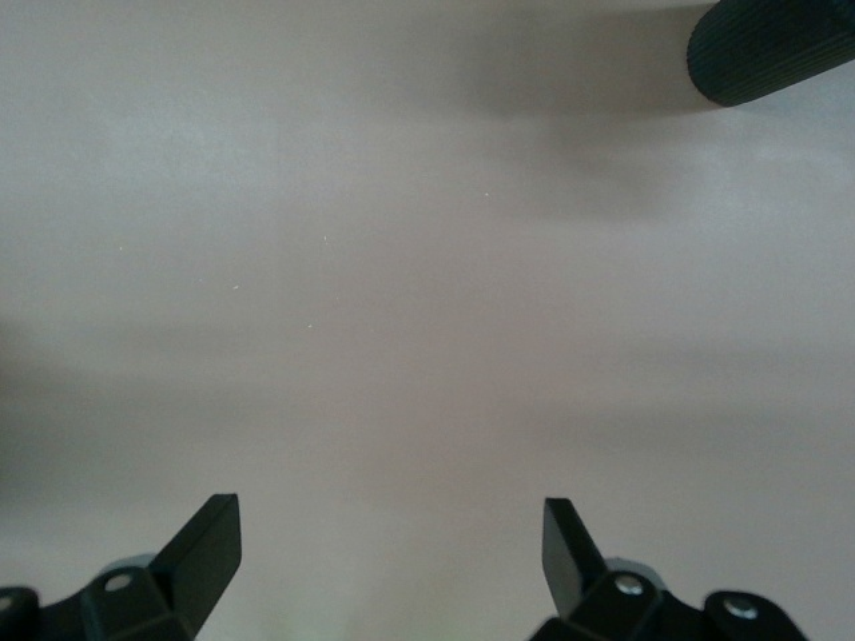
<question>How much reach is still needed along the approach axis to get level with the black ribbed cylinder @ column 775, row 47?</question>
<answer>21.6 cm or so.</answer>
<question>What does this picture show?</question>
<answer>It shows a mostly bare pale surface with a dark ribbed cylindrical object at its upper right edge and two black gripper fingers at the bottom.</answer>
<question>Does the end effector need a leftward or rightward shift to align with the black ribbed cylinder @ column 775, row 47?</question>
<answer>Right, I think.</answer>
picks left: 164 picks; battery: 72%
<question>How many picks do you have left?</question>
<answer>164 picks</answer>
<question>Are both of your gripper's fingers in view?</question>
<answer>Yes, both of them can be seen.</answer>
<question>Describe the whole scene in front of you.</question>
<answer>I'm looking at a smooth, pale greyish surface with soft shadows and a few tiny light specks on it. My two black gripper fingers reach in from the bottom corners, and a dark, ribbed, rounded object is partly in view at the top right.</answer>
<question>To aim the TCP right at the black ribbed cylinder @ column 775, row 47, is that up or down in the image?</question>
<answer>I'd say up.</answer>
